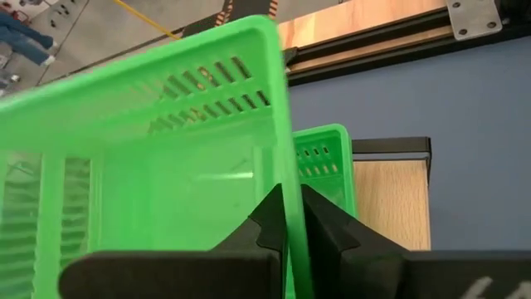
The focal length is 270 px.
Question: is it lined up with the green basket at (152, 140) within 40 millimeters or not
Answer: no

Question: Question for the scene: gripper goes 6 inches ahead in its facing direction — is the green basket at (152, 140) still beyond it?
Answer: no

